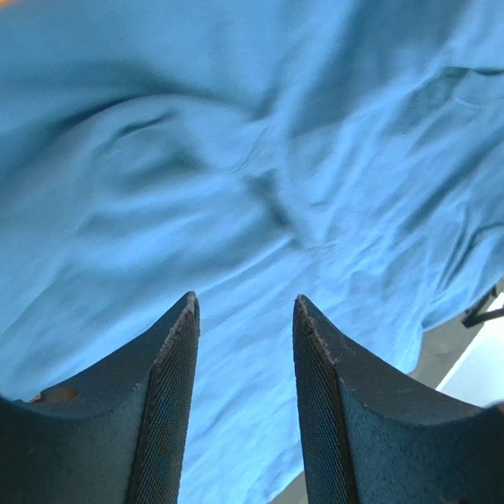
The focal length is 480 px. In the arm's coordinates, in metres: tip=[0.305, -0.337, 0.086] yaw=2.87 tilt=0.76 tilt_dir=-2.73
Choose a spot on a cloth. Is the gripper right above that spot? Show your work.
Cloth: pixel (147, 139)
Going straight down, the gripper lands at: (140, 230)
Error right in the picture ≈ 0.006 m
Error up in the picture ≈ 0.038 m
Picture right, in the arm's axes = (cos(yaw), sin(yaw)) = (cos(2.87), sin(2.87)) = (-0.963, 0.268)
Picture up, in the arm's axes = (-sin(yaw), cos(yaw)) = (-0.268, -0.963)
Move = error right × picture right + error up × picture up = 0.006 × (-0.963, 0.268) + 0.038 × (-0.268, -0.963) = (-0.016, -0.035) m
Goal = tip + move = (0.305, -0.337) + (-0.016, -0.035) = (0.289, -0.372) m
Length of the move = √((-0.016)² + (-0.035)²) = 0.038 m
Lined up (within 0.02 m)? 0.038 ≥ 0.02, so no
